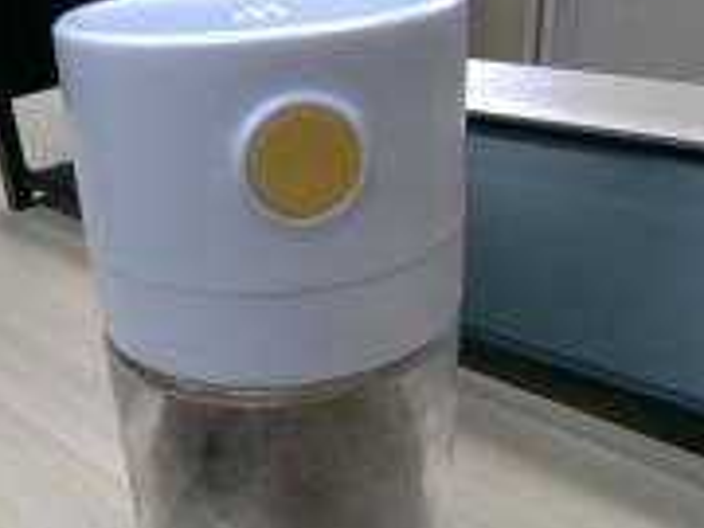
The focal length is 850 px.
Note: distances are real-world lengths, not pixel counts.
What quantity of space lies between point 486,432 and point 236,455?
0.467 feet

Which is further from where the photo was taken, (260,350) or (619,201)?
(619,201)

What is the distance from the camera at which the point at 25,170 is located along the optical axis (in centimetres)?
42.2

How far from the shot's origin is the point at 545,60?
183.5cm

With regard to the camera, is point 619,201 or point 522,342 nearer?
point 522,342

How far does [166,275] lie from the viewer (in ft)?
0.390

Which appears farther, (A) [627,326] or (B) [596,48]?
(B) [596,48]

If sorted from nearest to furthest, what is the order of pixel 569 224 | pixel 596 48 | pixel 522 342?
pixel 522 342, pixel 569 224, pixel 596 48

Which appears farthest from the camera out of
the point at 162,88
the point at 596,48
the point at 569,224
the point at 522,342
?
the point at 596,48

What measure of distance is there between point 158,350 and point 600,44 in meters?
1.762

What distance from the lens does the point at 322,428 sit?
0.432ft

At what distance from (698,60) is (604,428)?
1558 mm

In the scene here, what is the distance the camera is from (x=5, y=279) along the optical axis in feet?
1.153

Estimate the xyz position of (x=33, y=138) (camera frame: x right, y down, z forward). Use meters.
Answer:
(-0.205, -0.081, 0.527)

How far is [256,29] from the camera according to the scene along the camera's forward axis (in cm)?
10.6

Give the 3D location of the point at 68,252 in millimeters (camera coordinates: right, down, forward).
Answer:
(-129, -5, 376)

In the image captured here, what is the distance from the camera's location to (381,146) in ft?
0.379

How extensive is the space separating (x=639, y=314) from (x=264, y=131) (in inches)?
8.88

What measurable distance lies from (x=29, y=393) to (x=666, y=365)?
0.678 ft

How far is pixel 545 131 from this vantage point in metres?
0.460

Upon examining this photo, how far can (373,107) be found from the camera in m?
0.113

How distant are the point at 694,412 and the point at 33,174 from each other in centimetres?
32.4

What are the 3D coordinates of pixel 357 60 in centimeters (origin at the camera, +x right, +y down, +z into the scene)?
(0.0, -2.6, 11.0)
